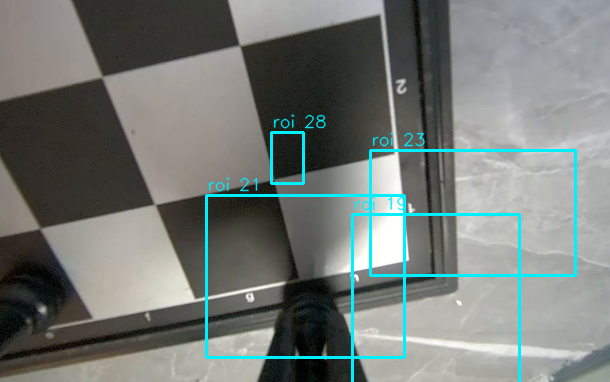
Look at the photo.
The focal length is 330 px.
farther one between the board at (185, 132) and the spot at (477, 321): spot at (477, 321)
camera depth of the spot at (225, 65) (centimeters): 8.0
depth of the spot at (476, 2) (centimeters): 9.2
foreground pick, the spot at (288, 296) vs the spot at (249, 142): spot at (249, 142)
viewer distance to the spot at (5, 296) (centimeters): 10.3
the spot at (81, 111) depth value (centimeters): 8.5
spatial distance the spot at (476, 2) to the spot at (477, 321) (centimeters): 12.4
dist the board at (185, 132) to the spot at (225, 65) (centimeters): 2.1
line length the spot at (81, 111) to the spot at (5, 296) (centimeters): 5.9
